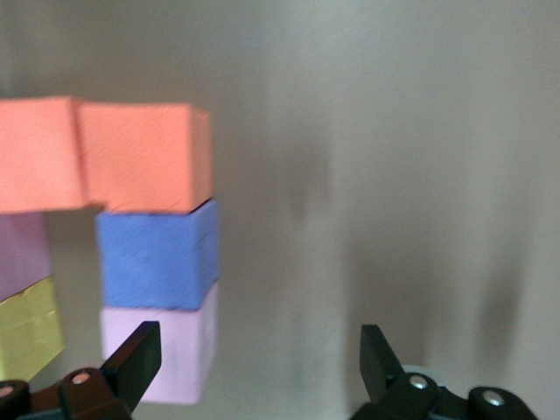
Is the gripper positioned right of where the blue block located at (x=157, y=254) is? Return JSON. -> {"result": true}
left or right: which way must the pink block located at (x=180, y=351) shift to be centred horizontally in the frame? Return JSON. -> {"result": "right"}
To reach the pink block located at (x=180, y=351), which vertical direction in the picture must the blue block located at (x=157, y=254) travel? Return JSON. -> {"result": "down"}
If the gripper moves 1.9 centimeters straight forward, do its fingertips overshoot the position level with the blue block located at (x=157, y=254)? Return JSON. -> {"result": false}
